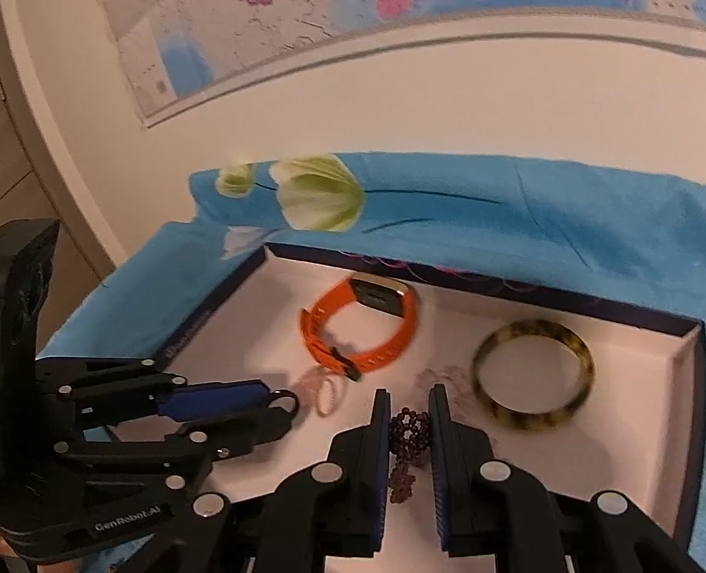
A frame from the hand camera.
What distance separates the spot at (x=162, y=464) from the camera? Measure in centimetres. ~12.4 cm
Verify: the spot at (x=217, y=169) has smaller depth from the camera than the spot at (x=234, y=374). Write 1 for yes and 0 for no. 0
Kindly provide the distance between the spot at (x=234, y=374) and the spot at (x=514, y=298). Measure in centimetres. ~17.7 cm
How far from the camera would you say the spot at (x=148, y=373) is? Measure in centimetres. ~18.4 cm
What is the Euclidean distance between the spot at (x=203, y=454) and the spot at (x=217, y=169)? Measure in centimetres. ~43.5 cm
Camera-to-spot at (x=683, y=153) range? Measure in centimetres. ~16.7 cm
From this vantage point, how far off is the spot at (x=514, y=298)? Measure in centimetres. ~18.6 cm
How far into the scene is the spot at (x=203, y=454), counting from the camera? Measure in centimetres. ~13.5 cm
